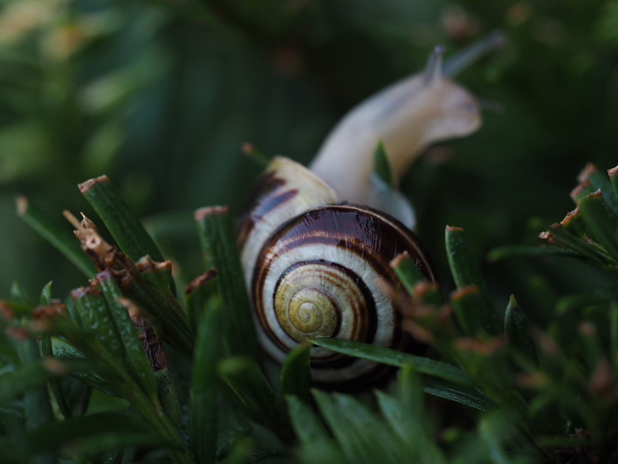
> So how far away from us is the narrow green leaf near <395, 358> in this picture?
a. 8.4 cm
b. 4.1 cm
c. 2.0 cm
a
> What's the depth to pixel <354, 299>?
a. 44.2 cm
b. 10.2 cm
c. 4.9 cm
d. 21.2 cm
b
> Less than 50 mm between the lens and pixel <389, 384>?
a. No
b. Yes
a
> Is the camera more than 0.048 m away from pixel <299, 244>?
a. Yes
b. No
a
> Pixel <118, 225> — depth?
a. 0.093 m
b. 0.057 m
a
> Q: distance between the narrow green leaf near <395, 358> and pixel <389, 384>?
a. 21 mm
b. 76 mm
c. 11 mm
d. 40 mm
a
